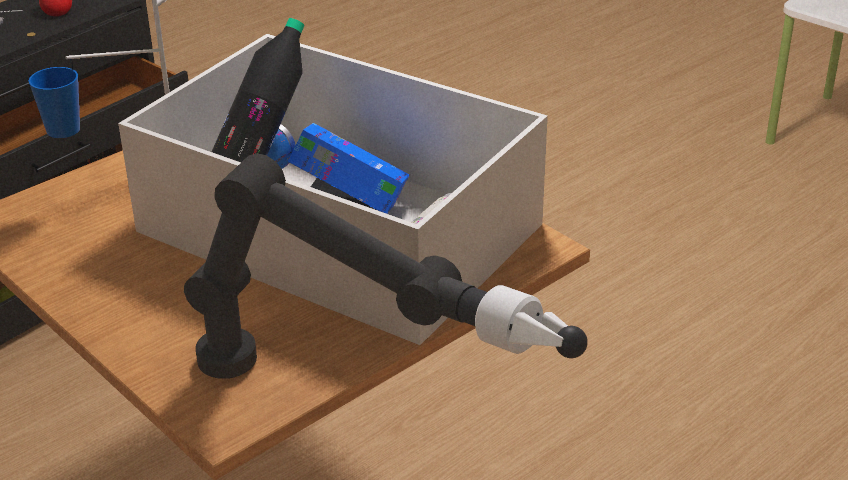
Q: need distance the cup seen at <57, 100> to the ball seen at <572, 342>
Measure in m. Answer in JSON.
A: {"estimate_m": 1.04}
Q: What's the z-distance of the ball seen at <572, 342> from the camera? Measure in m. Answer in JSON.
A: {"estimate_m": 1.70}
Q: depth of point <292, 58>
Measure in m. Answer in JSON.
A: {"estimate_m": 2.23}
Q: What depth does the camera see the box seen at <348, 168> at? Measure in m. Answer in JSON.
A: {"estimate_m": 2.31}
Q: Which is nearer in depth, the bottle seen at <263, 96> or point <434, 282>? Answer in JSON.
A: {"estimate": "point <434, 282>"}
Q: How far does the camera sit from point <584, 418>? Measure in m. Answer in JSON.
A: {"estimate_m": 3.06}
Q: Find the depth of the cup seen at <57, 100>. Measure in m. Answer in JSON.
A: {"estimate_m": 2.24}
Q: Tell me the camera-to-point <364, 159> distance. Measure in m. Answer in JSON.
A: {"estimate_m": 2.32}
